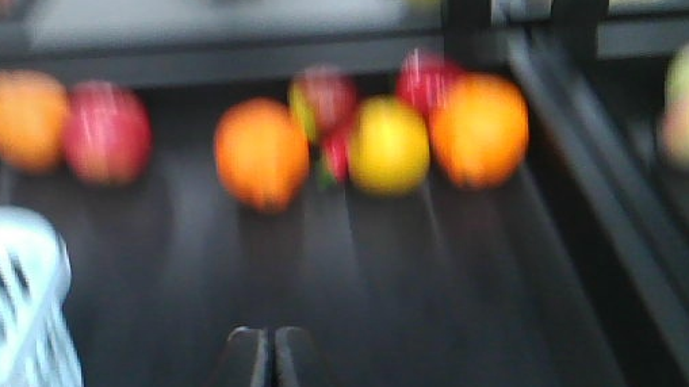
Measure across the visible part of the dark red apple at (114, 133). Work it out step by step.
Physical span ≈ 8.8 cm
Endpoints: (64, 133), (150, 133)
Span in the image = 150 − 64 = 86 px
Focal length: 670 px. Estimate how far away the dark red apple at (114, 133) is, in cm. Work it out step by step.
Depth = focal length × physical span ÷ span in the image = 670 × 8.8 ÷ 86 = 68.6 cm
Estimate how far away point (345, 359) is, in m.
0.53
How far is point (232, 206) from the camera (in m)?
0.69
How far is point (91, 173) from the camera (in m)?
0.70
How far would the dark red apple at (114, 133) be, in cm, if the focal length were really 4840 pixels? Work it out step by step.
Depth = focal length × physical span ÷ span in the image = 4840 × 8.8 ÷ 86 = 495.3 cm
